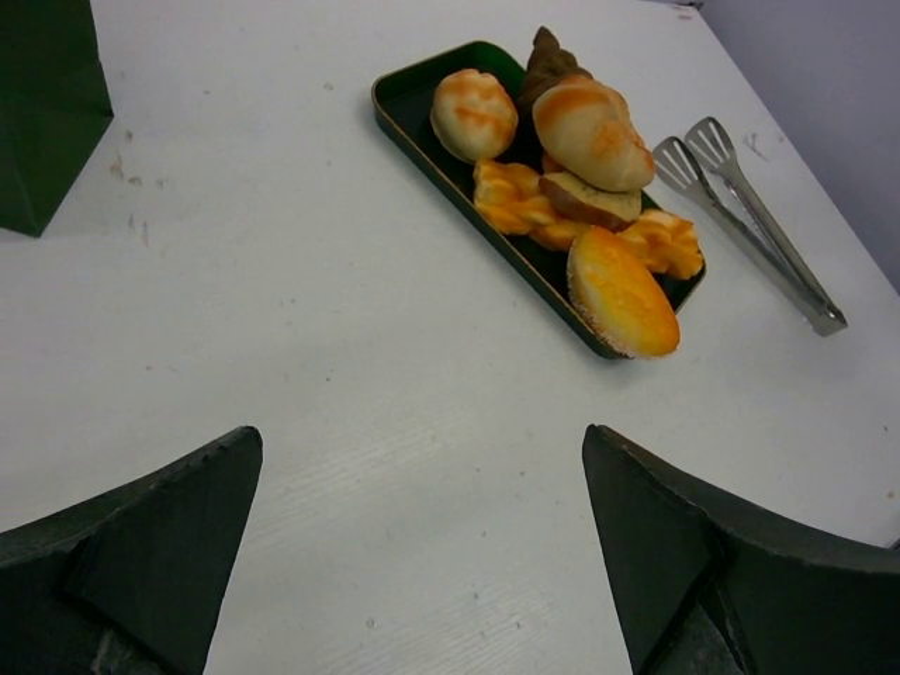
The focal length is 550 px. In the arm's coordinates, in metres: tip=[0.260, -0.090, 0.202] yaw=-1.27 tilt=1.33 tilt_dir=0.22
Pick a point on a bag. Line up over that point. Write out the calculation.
Bag: pixel (49, 113)
Where the gripper would land: (321, 531)
Gap right in the picture ~ -0.177 m
Gap up in the picture ~ 0.197 m
Picture right, in the arm's axes = (cos(yaw), sin(yaw)) = (cos(-1.27), sin(-1.27)) = (0.296, -0.955)
Picture up, in the arm's axes = (-sin(yaw), cos(yaw)) = (0.955, 0.296)
Move = gap right * picture right + gap up * picture up = -0.177 * (0.296, -0.955) + 0.197 * (0.955, 0.296) = (0.136, 0.227) m
Target = tip + move = (0.260, -0.090) + (0.136, 0.227) = (0.396, 0.137) m
Distance to move = sqrt(0.136**2 + 0.227**2) = 0.265 m
Lined up already (within 0.02 m)? 0.265 >= 0.02, so no
